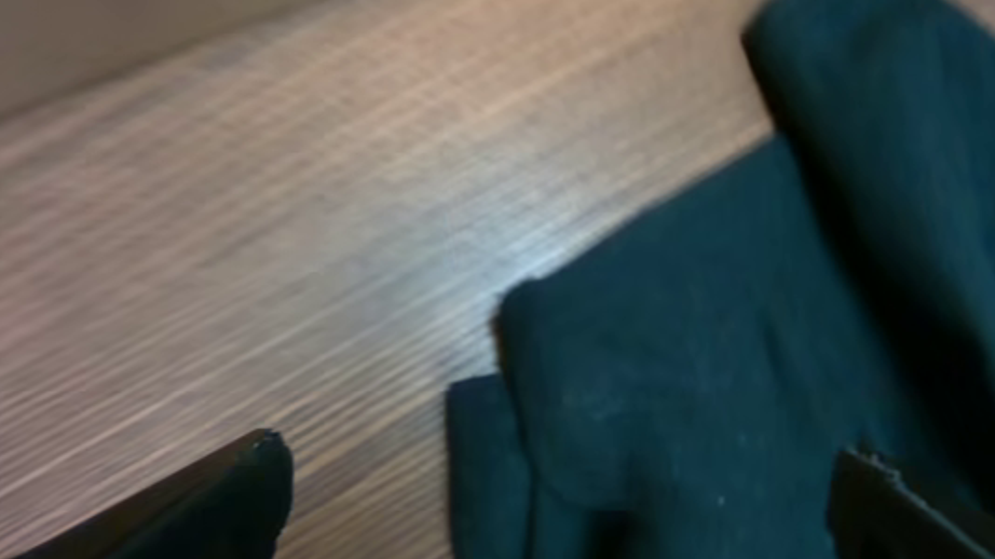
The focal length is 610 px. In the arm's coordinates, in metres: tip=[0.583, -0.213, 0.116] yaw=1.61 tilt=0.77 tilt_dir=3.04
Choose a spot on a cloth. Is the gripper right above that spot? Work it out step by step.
Cloth: at (884, 295)
Spot straight below the gripper: (514, 452)
Gap right in the picture ~ 0.142 m
Gap up in the picture ~ 0.058 m
Picture right, in the arm's axes = (cos(yaw), sin(yaw)) = (cos(1.61), sin(1.61)) = (-0.039, 0.999)
Picture up, in the arm's axes = (-sin(yaw), cos(yaw)) = (-0.999, -0.039)
Move = gap right * picture right + gap up * picture up = 0.142 * (-0.039, 0.999) + 0.058 * (-0.999, -0.039) = (-0.063, 0.140) m
Goal = tip + move = (0.583, -0.213) + (-0.063, 0.140) = (0.520, -0.073) m
Distance to move = sqrt((-0.063)**2 + 0.140**2) = 0.154 m
Lined up (within 0.02 m)? 0.154 >= 0.02, so no
